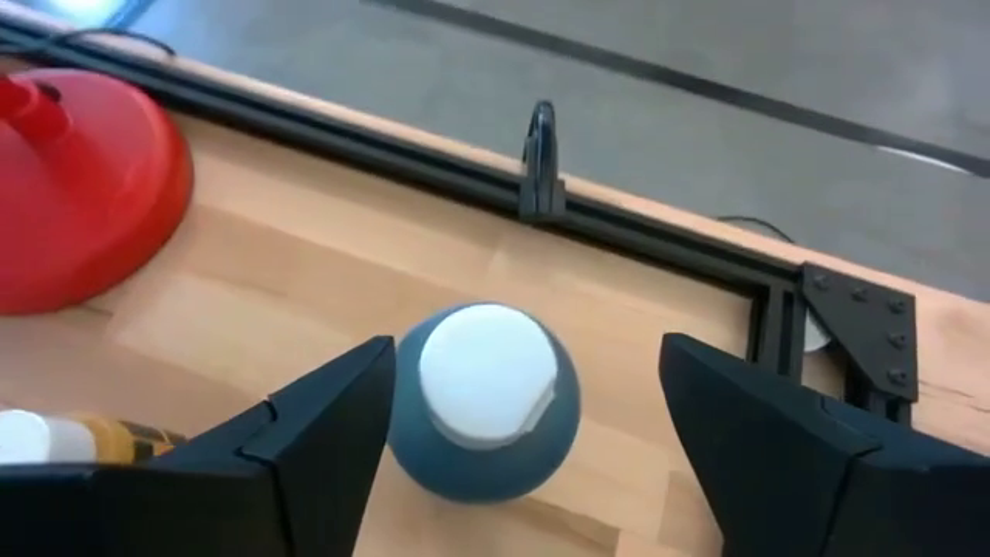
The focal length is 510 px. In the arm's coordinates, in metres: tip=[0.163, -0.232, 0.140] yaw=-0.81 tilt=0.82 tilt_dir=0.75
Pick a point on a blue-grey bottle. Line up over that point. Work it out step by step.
Blue-grey bottle: at (483, 404)
Where the gripper would land: (541, 359)
Error right in the image ≈ -0.012 m
Error up in the image ≈ -0.009 m
Image right, in the arm's axes = (cos(yaw), sin(yaw)) = (cos(-0.81), sin(-0.81)) = (0.689, -0.724)
Image up, in the arm's axes = (-sin(yaw), cos(yaw)) = (0.724, 0.689)
Move = error right × image right + error up × image up = -0.012 × (0.689, -0.724) + (-0.009) × (0.724, 0.689) = (-0.015, 0.002) m
Goal = tip + move = (0.163, -0.232) + (-0.015, 0.002) = (0.148, -0.230) m
Distance to move = √((-0.015)² + 0.002²) = 0.015 m
Lined up already (within 0.02 m)? 0.015 < 0.02, so yes
